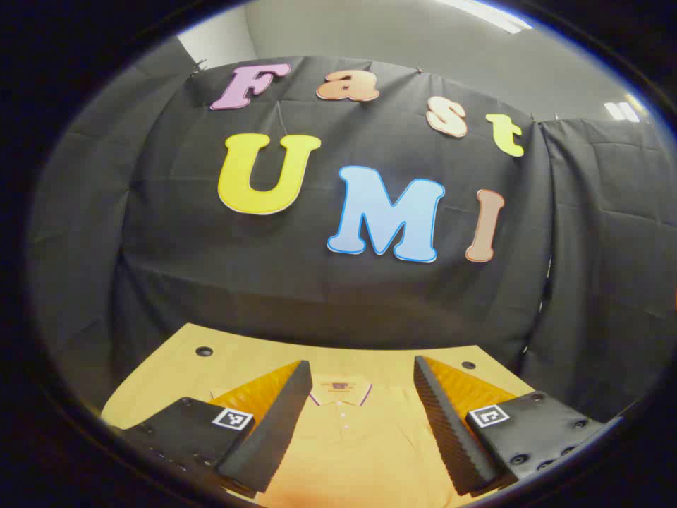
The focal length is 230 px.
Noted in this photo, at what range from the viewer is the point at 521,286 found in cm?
70.0

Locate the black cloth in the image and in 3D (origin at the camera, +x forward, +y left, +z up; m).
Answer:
[333, 296], at (0.732, 0.017, -0.159)

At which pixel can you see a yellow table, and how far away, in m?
[242, 360], 0.570 m

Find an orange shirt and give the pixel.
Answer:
(362, 441)

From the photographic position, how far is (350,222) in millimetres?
726

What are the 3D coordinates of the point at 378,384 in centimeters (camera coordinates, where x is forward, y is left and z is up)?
(52.7, -10.2, -41.3)

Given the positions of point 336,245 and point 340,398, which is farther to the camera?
point 336,245

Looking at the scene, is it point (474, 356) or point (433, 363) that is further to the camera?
point (474, 356)

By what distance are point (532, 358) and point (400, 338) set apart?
0.680 meters

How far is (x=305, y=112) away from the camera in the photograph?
28.25 inches

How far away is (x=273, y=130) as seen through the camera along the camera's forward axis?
717 mm

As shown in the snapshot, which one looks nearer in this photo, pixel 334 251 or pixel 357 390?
pixel 357 390

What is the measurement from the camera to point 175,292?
746 millimetres

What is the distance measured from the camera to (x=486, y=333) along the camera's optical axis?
722mm

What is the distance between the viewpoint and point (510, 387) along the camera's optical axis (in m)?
0.433

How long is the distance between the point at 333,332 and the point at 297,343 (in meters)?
0.135

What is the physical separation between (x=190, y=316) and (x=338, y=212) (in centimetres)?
75.0

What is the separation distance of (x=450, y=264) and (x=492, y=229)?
237 millimetres

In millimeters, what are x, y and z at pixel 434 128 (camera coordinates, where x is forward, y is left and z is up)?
(703, -358, 571)

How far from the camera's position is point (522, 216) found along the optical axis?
0.696 metres
